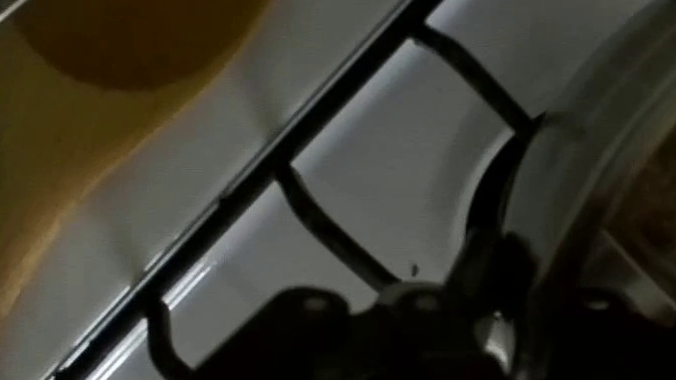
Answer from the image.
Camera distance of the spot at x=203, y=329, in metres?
About 0.252 metres from the camera.
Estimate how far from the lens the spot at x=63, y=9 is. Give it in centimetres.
Approximately 17.5 centimetres.
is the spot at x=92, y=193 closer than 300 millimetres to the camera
Yes.
